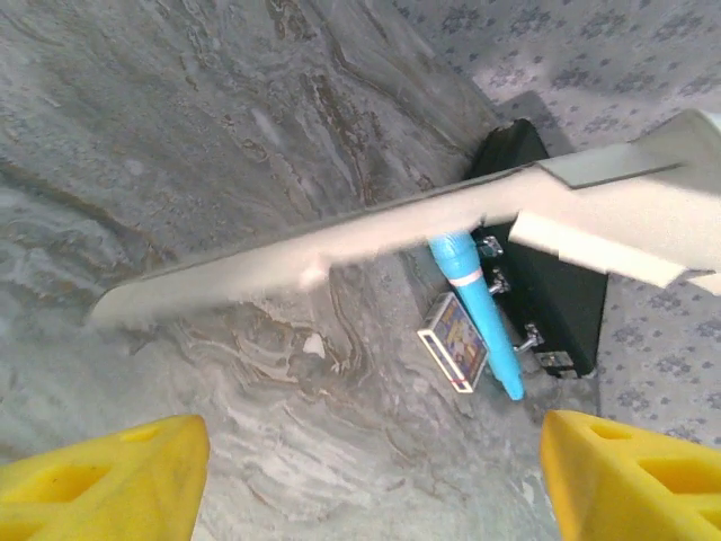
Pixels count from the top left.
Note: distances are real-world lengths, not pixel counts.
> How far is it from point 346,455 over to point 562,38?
Looks like 564 millimeters.
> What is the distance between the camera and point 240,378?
Point 240,378 sits about 303 millimeters away.
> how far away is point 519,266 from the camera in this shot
Depth: 493 millimeters.
